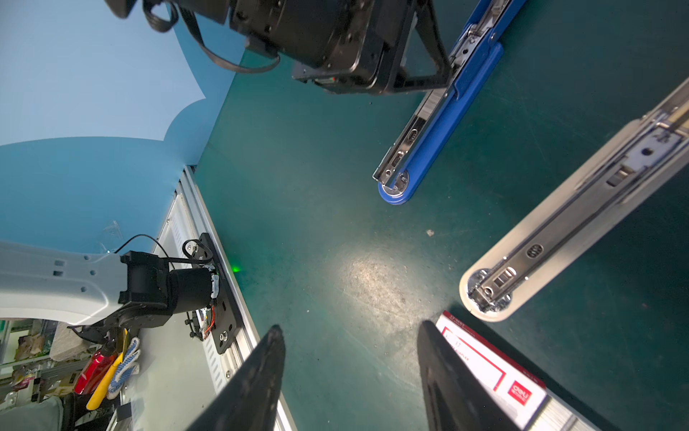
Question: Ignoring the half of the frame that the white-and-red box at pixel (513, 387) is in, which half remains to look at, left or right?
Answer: Left

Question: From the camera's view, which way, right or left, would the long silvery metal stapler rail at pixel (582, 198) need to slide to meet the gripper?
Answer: Left

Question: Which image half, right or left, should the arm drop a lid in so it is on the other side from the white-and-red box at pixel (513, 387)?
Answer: Left

